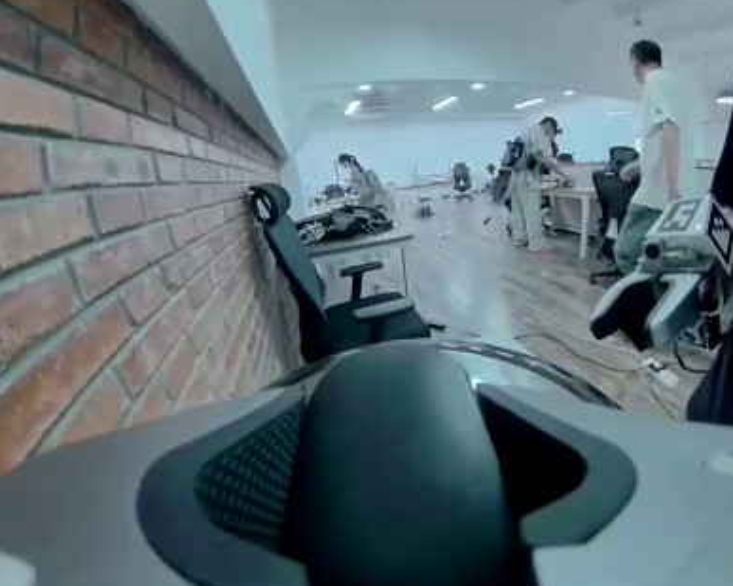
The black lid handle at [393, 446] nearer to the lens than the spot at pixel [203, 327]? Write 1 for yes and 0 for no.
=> 1
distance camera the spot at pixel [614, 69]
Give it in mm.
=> 2355 mm
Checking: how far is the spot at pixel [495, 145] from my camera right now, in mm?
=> 4823 mm
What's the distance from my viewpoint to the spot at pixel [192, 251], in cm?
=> 52.3 cm
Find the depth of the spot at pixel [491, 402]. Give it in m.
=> 0.099 m
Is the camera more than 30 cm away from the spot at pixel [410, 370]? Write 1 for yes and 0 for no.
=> 0
